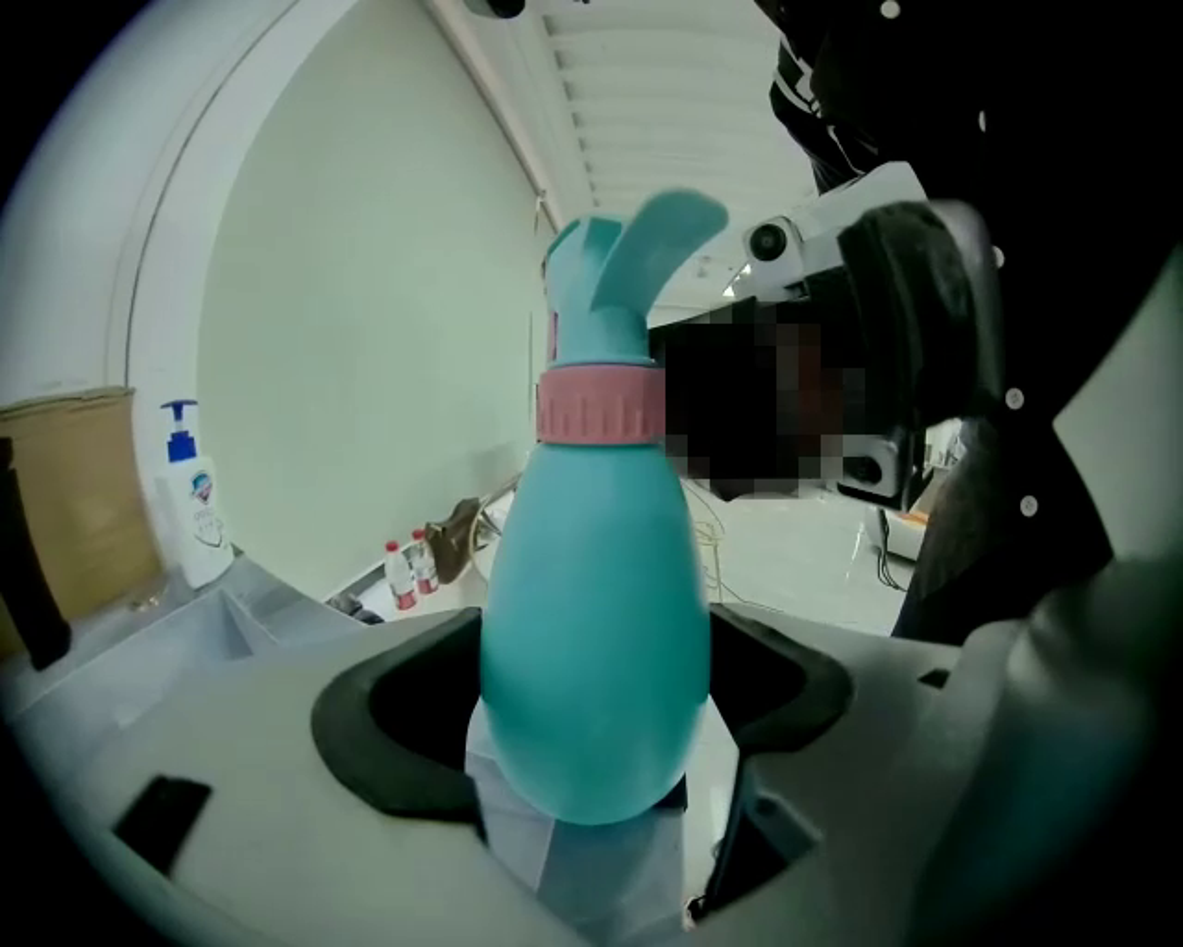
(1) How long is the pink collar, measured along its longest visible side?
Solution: Around 3.8 centimetres.
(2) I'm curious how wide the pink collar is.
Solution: Around 2.2 centimetres.
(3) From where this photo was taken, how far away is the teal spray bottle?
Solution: Around 7.0 centimetres.
